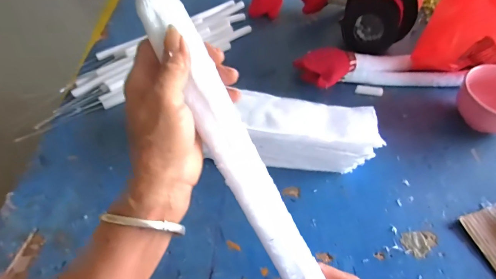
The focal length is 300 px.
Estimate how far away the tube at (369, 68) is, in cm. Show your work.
Opposite edges: (299, 71), (467, 71)
Real size ≈ 36.0 cm
Size in the image = 467 − 299 = 168 px
Distance = focal length × real size / size in the image = 300 × 36.0 / 168 = 64.3 cm
